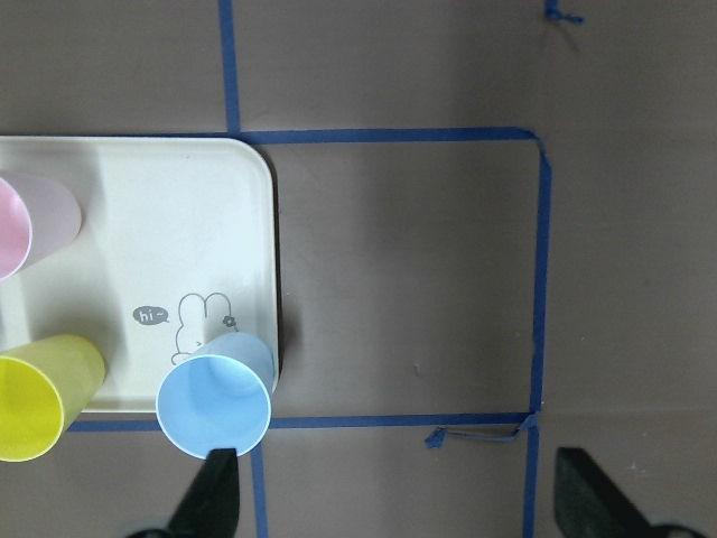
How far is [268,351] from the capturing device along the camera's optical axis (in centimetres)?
41.8

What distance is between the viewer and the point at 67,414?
0.349 meters

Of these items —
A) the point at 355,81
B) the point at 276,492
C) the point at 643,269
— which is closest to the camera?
the point at 355,81

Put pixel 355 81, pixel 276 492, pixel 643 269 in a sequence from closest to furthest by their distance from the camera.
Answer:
pixel 355 81 → pixel 643 269 → pixel 276 492

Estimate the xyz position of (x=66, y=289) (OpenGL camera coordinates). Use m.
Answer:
(-0.235, -0.015, -0.413)

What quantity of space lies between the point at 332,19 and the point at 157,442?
37.0 centimetres

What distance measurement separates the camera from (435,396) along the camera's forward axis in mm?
440

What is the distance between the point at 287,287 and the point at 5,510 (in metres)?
0.320

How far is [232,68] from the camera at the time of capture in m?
0.385

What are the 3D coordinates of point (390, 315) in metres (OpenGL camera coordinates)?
(0.024, -0.036, -0.425)

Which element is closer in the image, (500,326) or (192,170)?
(192,170)

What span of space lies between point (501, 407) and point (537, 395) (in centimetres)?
3.2

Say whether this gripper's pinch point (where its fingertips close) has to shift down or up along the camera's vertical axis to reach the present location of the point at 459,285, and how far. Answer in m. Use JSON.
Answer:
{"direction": "up", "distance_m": 0.046}

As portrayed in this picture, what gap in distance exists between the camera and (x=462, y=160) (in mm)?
402

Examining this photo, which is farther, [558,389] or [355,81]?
[558,389]

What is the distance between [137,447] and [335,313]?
208 millimetres

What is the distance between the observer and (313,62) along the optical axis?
386 mm

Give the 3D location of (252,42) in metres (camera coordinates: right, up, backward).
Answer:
(-0.080, 0.169, -0.382)

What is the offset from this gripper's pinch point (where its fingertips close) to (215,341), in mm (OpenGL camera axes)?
(-121, 5, -227)

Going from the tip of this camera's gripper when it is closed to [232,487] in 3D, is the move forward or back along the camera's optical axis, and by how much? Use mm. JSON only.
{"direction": "back", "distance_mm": 24}

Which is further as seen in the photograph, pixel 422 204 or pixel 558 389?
pixel 558 389

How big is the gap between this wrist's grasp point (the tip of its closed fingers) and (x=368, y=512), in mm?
338

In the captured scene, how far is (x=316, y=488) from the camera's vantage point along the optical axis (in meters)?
0.454

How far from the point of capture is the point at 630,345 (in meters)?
0.435

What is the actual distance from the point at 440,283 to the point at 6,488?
41.2 cm

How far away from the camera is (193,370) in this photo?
40.1cm

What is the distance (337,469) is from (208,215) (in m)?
0.241
